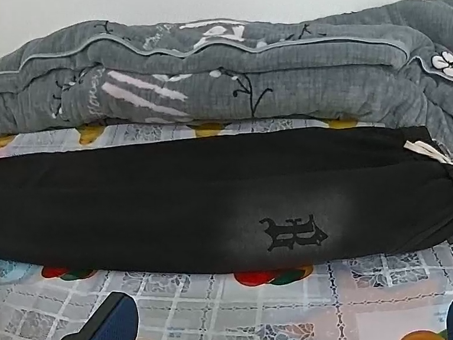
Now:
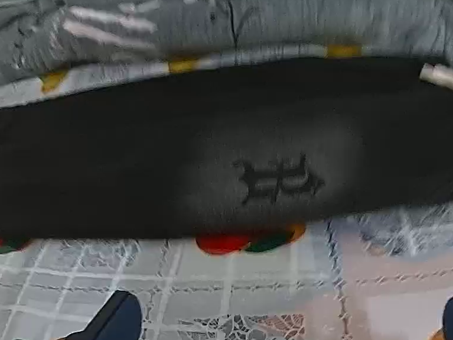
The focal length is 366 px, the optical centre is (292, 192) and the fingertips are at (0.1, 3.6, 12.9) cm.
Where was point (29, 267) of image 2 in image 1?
[97, 291]
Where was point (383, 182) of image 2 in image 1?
[370, 235]
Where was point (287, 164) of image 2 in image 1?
[300, 221]
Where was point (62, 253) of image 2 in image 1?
[126, 281]
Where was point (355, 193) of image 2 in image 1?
[349, 244]
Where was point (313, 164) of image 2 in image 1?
[319, 222]
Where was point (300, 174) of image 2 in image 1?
[310, 229]
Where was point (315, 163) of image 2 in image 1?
[320, 221]
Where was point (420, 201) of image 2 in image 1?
[395, 250]
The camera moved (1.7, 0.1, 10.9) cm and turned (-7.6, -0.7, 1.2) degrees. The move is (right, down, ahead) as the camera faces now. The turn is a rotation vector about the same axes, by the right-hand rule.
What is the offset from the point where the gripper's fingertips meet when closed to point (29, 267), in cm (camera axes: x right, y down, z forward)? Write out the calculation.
In image 1: (97, 291)
Lens distortion: too large to triangulate
Estimated depth ≈ 24.0 cm
Right of the camera ≈ -21.7 cm
Down from the camera ≈ 6.2 cm
From the fingertips = (right, down, depth) − fingertips = (-21.7, 6.2, 24.0) − (0.1, 3.6, 12.9) = (-21.8, 2.6, 11.1) cm
Between the fingers? no
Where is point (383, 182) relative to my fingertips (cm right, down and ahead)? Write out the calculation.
In image 1: (370, 235)
Lens distortion: small
Without the rotation = (370, 235) rotated by (7.6, 0.7, -1.2) degrees = (375, 185)
Disparity in x = 375 − 383 = -8 px, too small to triangulate
Estimated depth ≈ 27.7 cm
Right of the camera = (x − centre x) × depth ÷ focal length = (383 − 292) × 27.7 ÷ 366 = 6.9 cm
Down from the camera = (y − centre y) × depth ÷ focal length = (182 − 192) × 27.7 ÷ 366 = -0.8 cm
From the fingertips = (right, down, depth) − fingertips = (6.9, -0.8, 27.7) − (0.1, 3.6, 12.9) = (6.8, -4.4, 14.8) cm
Between the fingers? no
